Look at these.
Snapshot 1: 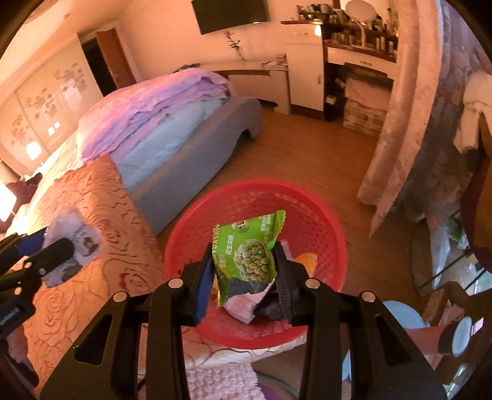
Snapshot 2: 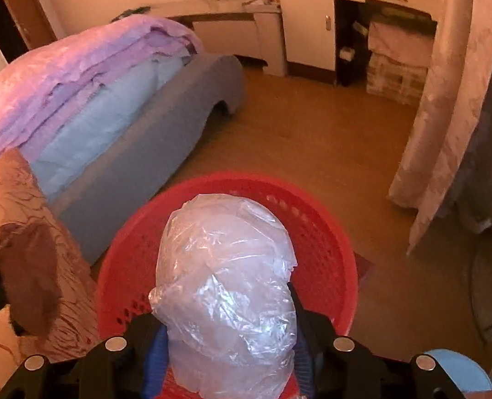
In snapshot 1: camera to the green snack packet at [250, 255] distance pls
Around 10.4 centimetres
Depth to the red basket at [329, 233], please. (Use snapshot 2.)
Around 20.7 centimetres
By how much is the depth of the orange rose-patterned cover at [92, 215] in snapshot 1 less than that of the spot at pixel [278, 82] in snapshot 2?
121.4 centimetres
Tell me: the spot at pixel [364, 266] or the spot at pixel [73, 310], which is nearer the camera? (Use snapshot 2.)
The spot at pixel [73, 310]
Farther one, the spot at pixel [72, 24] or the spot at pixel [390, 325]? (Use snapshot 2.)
The spot at pixel [72, 24]
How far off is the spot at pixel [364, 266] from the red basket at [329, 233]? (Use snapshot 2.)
Around 59.6 centimetres
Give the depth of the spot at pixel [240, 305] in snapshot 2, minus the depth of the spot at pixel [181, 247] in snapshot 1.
-14.8 centimetres
